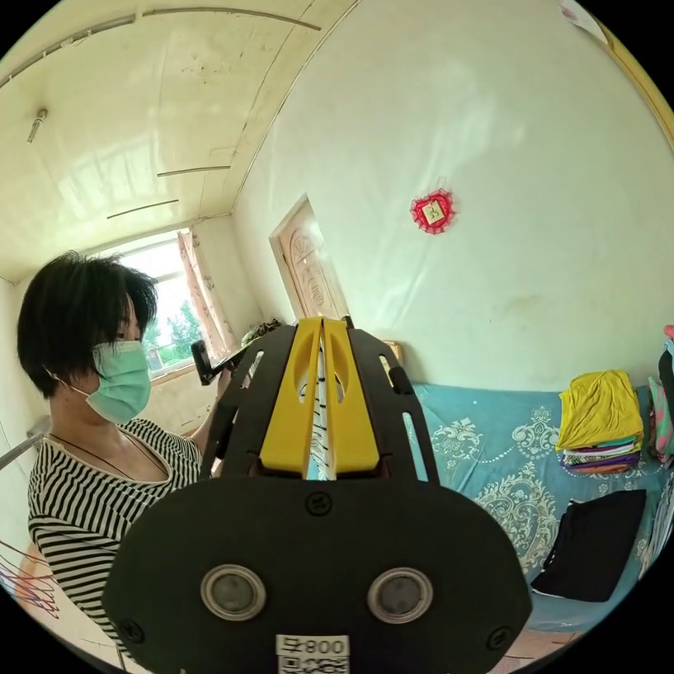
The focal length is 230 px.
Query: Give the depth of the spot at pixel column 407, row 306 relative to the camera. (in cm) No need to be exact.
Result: 198 centimeters.
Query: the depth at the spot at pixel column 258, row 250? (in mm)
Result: The camera is 3779 millimeters from the spot at pixel column 258, row 250.
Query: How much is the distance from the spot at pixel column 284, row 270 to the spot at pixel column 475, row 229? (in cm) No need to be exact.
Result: It comes to 288 centimeters.
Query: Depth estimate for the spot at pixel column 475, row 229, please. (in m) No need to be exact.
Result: Looks like 1.28 meters.
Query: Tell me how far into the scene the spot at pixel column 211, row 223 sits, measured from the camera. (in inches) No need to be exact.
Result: Estimated at 157 inches.
